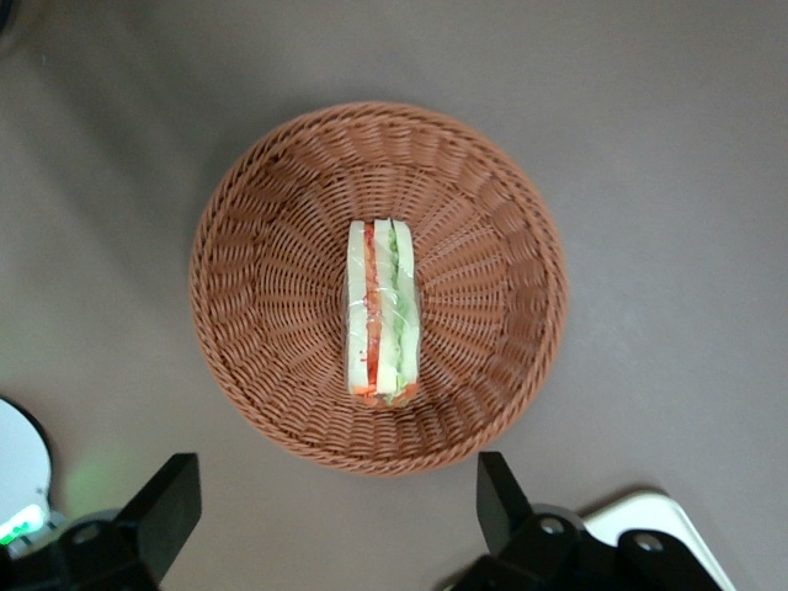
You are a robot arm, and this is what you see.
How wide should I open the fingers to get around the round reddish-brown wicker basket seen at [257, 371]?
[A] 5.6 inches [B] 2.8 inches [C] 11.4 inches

C

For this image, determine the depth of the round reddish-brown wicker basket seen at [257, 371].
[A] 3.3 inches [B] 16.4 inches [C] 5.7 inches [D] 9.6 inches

B

